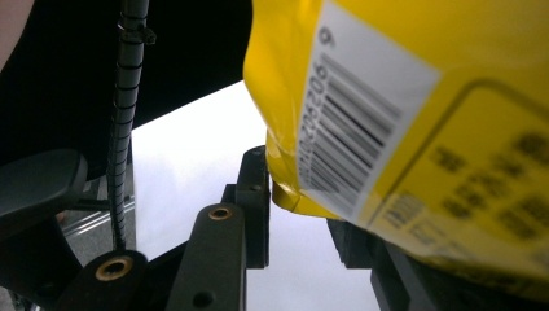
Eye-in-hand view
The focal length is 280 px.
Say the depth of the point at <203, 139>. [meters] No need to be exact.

0.35 m

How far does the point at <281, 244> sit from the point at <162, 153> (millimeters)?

203 mm

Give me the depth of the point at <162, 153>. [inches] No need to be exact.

14 in

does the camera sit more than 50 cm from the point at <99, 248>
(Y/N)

Y

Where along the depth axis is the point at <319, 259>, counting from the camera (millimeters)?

212 mm

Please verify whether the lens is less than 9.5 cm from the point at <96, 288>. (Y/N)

Y

